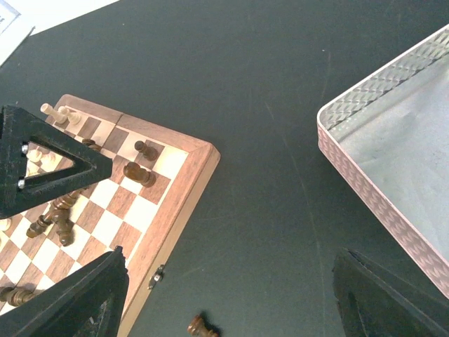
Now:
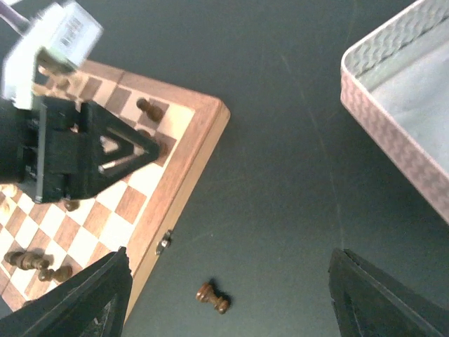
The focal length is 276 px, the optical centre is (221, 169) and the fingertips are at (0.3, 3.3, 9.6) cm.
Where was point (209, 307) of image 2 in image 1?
out of view
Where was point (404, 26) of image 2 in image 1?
[368, 88]
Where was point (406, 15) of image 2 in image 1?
[369, 81]
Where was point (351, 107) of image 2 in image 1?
[327, 154]
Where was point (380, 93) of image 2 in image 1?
[352, 142]
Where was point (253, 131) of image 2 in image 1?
[241, 172]
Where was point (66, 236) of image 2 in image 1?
[59, 270]
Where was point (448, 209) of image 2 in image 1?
[410, 247]
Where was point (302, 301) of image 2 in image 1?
[286, 333]
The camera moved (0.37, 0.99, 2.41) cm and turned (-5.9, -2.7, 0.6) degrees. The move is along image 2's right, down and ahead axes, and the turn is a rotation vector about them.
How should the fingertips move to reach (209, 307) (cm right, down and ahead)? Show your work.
Match in image 1: out of view, so can't triangulate
Depth ≈ 23.3 cm
Right of the camera ≈ -1.1 cm
Down from the camera ≈ 11.8 cm
Offset = (right, down, depth) - fingertips = (-1.1, 11.8, 23.3) - (0.3, 3.3, 9.6) = (-1.4, 8.5, 13.7) cm
Between the fingers? no
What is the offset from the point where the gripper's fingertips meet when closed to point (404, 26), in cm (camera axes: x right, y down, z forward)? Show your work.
Match in image 1: (368, 88)
Lens distortion: small
Corrected for the turn = (368, 88) rotated by (5.9, 2.7, -0.6) degrees = (390, 52)
Shift in y = 52 - 26 = 26 px
Pixels from centre = 52 - 169 = -117 px
Depth = (focal length × move down - pixels from centre × move ahead) / shift = (276 × 0.99 - (-117) × 2.41) / 26 = (273.24 - (-281.97)) / 26 = 555.21 / 26 = 21.4 cm
Right of the camera ≈ 14.4 cm
Down from the camera ≈ -11.3 cm
Offset = (right, down, depth) - fingertips = (14.4, -11.3, 21.4) - (0.3, 3.3, 9.6) = (14.1, -14.6, 11.8) cm
Between the fingers? no
